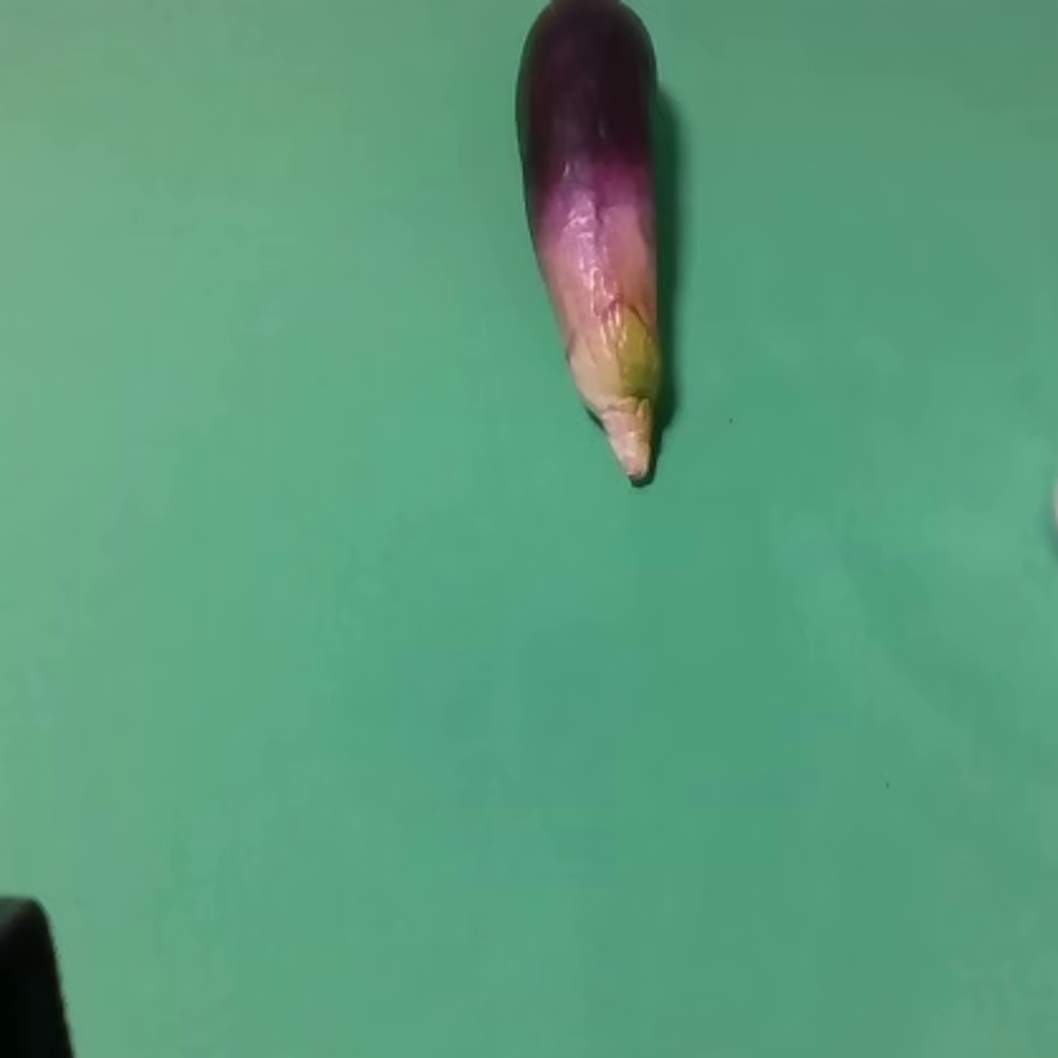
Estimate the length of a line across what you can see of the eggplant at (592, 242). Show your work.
Real size ≈ 3.6 cm
Endpoints: (533, 243), (654, 241)
Size in the image = √((654 - 533)² + (243 - 241)²) = 121 px
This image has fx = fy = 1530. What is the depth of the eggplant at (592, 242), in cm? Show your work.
Depth = focal length × real size / size in the image = 1530 × 3.6 / 121 = 45.5 cm
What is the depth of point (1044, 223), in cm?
49.0
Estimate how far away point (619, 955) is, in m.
0.355
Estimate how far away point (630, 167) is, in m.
0.443
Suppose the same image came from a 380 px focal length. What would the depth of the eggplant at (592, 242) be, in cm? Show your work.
Depth = focal length × real size / size in the image = 380 × 3.6 / 121 = 11.3 cm
